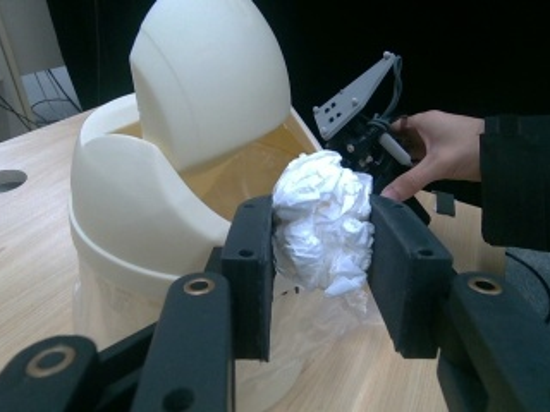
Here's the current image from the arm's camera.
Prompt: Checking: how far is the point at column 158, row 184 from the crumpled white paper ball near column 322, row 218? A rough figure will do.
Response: 6 centimeters.

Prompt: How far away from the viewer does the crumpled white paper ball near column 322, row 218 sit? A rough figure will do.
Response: 10 centimeters.

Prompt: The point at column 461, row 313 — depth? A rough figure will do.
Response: 6 centimeters.

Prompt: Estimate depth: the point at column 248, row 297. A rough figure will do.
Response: 8 centimeters.

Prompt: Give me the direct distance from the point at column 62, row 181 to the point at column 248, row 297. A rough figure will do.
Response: 42 centimeters.

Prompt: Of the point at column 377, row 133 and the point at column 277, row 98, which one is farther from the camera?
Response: The point at column 377, row 133.

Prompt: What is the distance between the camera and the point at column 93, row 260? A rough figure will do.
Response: 15 centimeters.

